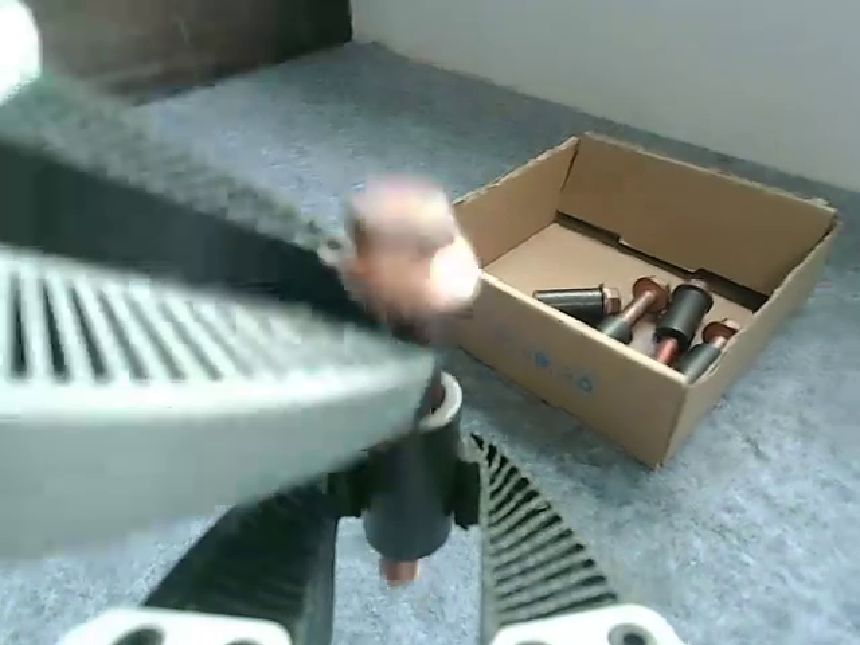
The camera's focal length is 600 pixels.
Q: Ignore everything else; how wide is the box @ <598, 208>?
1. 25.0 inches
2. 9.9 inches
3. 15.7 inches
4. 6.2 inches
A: 4
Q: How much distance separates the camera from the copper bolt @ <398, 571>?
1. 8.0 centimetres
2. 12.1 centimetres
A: 2
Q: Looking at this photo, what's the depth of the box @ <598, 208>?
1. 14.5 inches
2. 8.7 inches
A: 1
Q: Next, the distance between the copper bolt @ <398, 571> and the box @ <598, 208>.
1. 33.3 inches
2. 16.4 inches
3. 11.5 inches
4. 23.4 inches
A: 3
